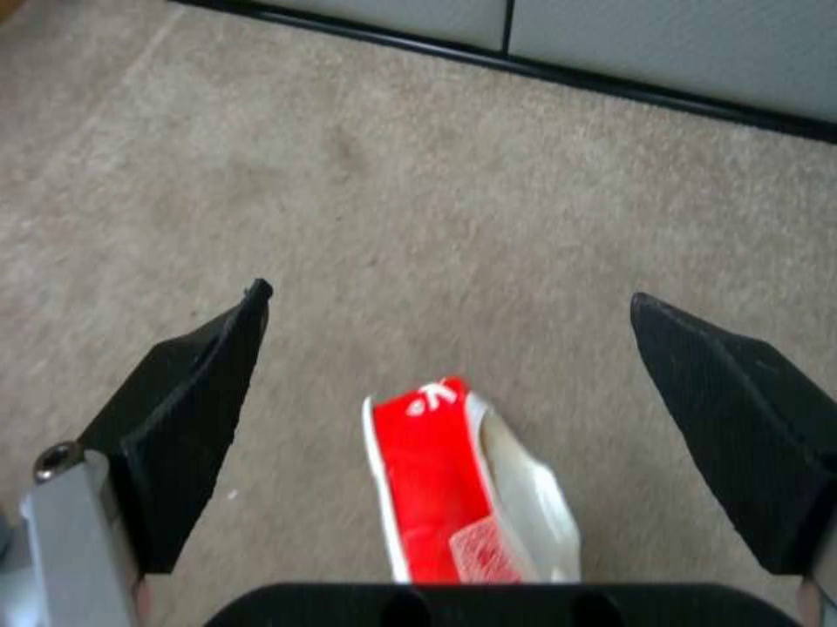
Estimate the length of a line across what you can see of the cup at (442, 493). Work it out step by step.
Actual size ~ 8.8 cm
Edges: (380, 507), (552, 471)
Size in the image = sqrt((552 - 380)**2 + (507 - 471)**2) = 176 px
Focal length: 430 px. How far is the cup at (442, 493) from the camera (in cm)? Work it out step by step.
Depth = focal length * actual size / size in the image = 430 * 8.8 / 176 = 21.5 cm
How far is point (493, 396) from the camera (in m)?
0.257
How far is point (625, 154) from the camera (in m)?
0.339
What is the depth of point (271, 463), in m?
0.244
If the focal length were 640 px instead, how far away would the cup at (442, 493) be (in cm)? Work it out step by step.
Depth = focal length * actual size / size in the image = 640 * 8.8 / 176 = 32.0 cm
